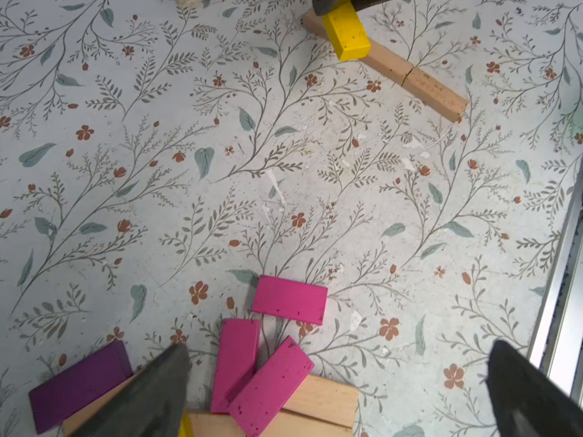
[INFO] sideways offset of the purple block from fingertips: Left by 18.6 centimetres.
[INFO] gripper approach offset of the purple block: 7.7 centimetres.
